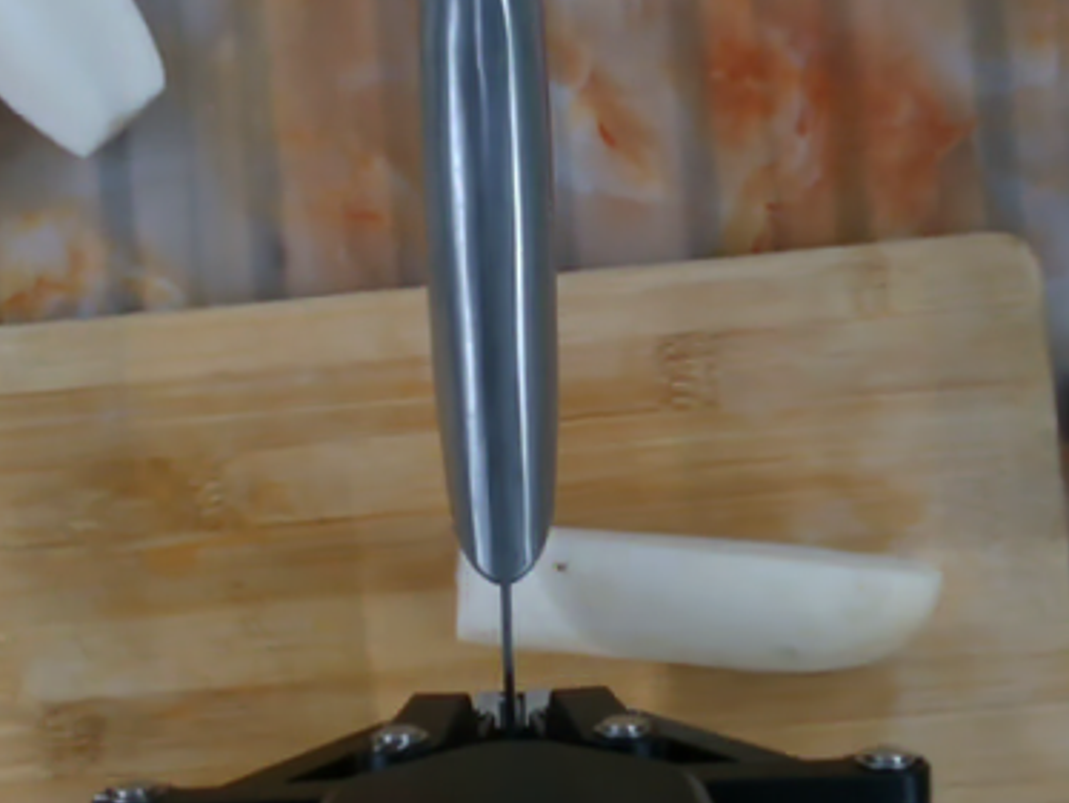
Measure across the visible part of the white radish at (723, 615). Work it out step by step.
Physical size ~ 3.1 cm
Edges: (719, 668), (729, 540)
Apparent size = sqrt((729 - 719)**2 + (668 - 540)**2) = 128 px
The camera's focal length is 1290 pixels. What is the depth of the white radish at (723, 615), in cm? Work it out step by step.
Depth = focal length * physical size / apparent size = 1290 * 3.1 / 128 = 31.2 cm
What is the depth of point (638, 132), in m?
0.35
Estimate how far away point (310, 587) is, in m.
0.34
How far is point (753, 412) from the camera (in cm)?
33.5
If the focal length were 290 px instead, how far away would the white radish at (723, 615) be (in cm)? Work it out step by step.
Depth = focal length * physical size / apparent size = 290 * 3.1 / 128 = 7.0 cm
